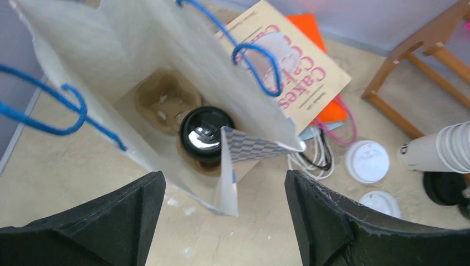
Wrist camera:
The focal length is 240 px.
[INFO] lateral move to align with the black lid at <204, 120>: Left 4 cm.
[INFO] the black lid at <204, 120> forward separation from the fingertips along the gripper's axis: 18 cm.
